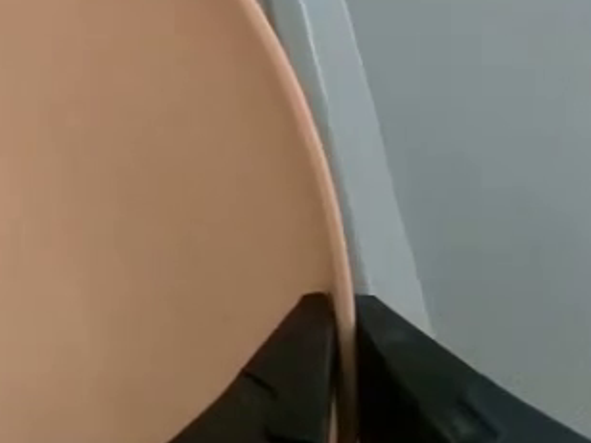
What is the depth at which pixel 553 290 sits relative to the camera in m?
0.18

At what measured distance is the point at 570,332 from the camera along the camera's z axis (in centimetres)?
18.0

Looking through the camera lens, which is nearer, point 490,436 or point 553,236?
point 490,436

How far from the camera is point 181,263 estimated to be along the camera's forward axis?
5.03 inches

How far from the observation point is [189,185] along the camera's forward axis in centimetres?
12.5

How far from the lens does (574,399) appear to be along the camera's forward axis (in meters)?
0.18

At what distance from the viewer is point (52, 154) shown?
138 millimetres

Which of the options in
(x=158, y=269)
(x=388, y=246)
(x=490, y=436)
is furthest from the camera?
(x=388, y=246)

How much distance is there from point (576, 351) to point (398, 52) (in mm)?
103

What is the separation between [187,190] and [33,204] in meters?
0.04

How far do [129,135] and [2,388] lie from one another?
2.54 inches

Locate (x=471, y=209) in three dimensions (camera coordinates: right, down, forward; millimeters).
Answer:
(52, -3, 185)

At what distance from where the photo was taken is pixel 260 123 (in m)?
0.12

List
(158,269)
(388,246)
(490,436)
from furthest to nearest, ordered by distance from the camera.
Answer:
(388,246), (158,269), (490,436)

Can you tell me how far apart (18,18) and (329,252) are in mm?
86

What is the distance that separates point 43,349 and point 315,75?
0.11 metres

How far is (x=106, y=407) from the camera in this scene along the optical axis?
0.439ft

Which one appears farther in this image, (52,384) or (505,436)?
(52,384)

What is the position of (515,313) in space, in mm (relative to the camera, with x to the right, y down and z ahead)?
(64, 27, 181)

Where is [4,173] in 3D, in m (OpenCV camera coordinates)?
(-0.066, -0.011, 0.142)

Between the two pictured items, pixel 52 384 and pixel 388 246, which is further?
pixel 388 246

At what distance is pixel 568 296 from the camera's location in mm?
181
